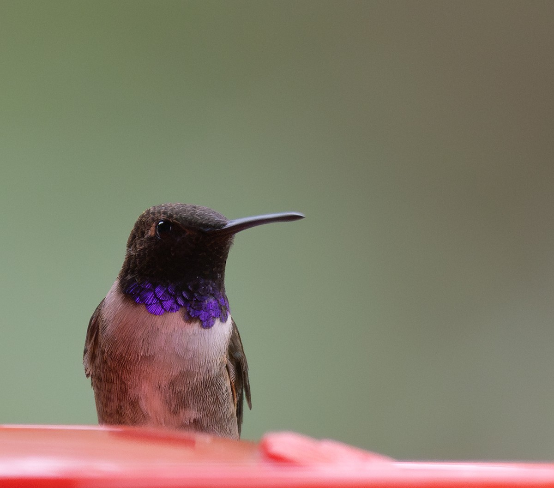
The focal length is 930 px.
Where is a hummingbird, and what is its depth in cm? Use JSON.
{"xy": [172, 326], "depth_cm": 17.7}
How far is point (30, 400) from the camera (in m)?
0.260
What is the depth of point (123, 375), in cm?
17.4
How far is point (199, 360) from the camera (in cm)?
17.7
